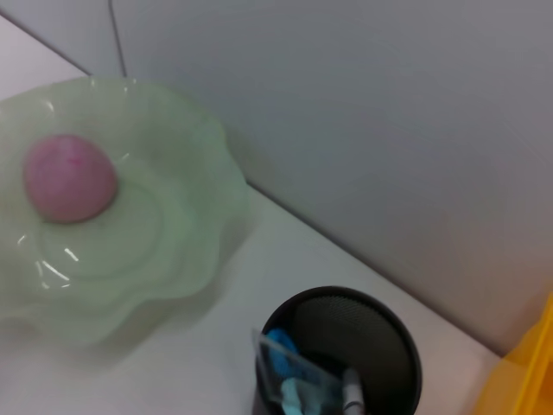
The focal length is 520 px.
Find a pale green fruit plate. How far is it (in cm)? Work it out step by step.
Position in the image: (73, 280)
Edges: (123, 79), (123, 321)
Span in pixels = 321 - 79 = 242 px
True span ≈ 19.0 cm
Distance from the camera = focal length · true span / span in pixels = 520 · 19.0 / 242 = 40.8 cm
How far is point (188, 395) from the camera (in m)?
0.34
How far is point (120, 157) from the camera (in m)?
0.43
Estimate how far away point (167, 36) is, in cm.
38.2
